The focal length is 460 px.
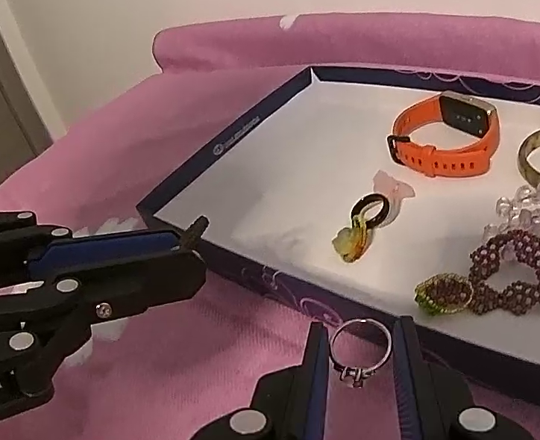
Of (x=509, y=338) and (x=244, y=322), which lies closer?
(x=509, y=338)

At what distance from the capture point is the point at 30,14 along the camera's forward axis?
1047mm

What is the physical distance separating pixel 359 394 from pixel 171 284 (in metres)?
0.085

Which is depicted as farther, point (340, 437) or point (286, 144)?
point (286, 144)

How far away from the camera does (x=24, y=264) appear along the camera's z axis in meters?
0.158

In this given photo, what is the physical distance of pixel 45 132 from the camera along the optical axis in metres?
1.376

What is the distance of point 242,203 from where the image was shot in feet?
0.946

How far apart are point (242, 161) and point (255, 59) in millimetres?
232

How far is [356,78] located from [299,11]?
0.171m

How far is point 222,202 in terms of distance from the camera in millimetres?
295

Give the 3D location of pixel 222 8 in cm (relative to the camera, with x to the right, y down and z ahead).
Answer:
(-6.9, -26.5, 53.6)

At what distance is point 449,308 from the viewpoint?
0.179 metres

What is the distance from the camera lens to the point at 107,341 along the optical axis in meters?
0.243

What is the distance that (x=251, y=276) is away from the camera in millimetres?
217

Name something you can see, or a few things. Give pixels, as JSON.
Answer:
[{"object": "thin silver ring", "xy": [353, 375]}]

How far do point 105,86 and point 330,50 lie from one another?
2.261 ft

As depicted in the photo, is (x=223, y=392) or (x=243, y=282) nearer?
(x=223, y=392)

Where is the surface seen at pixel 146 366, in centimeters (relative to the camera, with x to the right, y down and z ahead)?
(-6.5, 7.3, 22.0)
